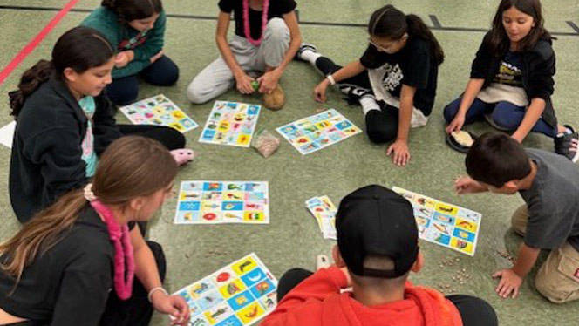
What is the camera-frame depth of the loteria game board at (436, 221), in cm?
200.8
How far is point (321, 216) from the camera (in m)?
2.025
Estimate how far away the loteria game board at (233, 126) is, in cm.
247.9
